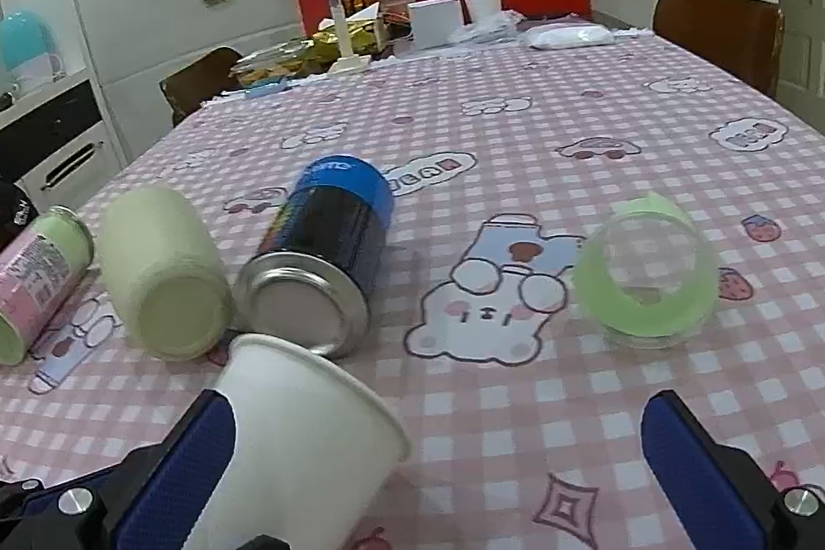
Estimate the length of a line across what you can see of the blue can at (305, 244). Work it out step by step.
Actual span: about 5.6 cm
Opposite edges: (266, 230), (377, 270)
Span in the image = sqrt((377 - 266)^2 + (270 - 230)^2) = 118 px
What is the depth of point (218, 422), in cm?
10.2
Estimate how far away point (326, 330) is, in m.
0.228
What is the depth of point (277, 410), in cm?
13.5
